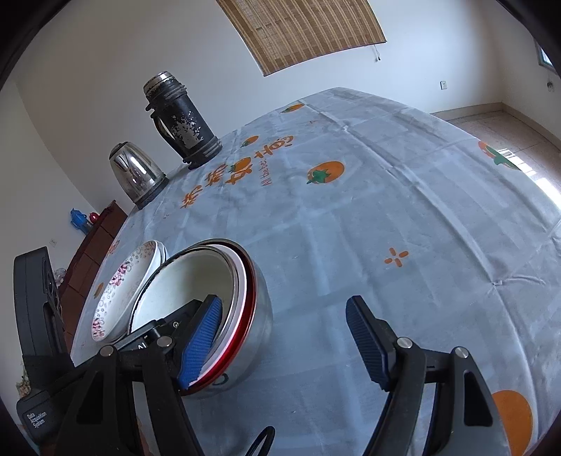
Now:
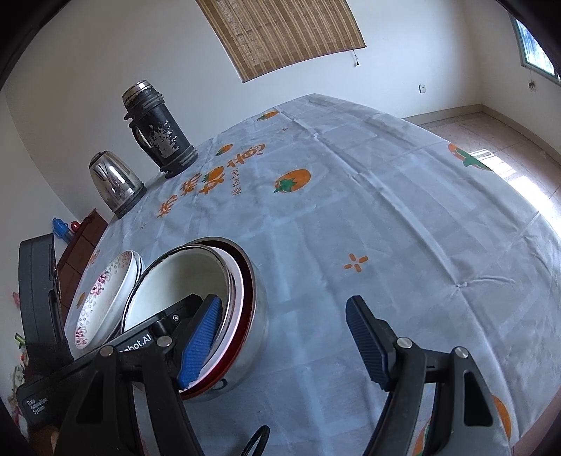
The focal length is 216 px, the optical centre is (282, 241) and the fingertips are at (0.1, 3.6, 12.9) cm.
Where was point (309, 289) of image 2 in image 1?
[350, 282]
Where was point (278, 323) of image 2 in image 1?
[316, 317]
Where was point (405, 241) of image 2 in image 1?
[444, 237]
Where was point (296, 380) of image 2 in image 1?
[336, 377]
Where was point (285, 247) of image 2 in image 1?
[323, 238]
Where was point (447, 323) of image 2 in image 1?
[484, 321]
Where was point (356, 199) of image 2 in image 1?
[394, 192]
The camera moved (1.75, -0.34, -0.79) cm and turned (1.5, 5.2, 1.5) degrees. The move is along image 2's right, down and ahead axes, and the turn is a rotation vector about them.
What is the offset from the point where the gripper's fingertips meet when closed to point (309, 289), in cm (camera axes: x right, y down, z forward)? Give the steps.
In image 1: (350, 282)
Lens distortion: too large to triangulate
Depth by eye ≈ 17.6 cm
Right of the camera = (x - centre x) · depth / focal length = (309 - 282) · 17.6 / 216 = 2.2 cm
Down from the camera = (y - centre y) · depth / focal length = (289 - 241) · 17.6 / 216 = 3.9 cm
From the fingertips = (right, down, depth) - fingertips = (2.2, 3.9, 17.6) - (0.1, 3.6, 12.9) = (2.1, 0.3, 4.7) cm
Would closing now pinch that exact spot? no
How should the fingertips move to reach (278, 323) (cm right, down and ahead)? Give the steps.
In image 1: (316, 317)
Lens distortion: too large to triangulate
Depth by eye ≈ 16.6 cm
Right of the camera ≈ -0.4 cm
Down from the camera ≈ 6.6 cm
From the fingertips = (right, down, depth) - fingertips = (-0.4, 6.6, 16.6) - (0.1, 3.6, 12.9) = (-0.5, 3.0, 3.7) cm
Would closing now pinch that exact spot? no
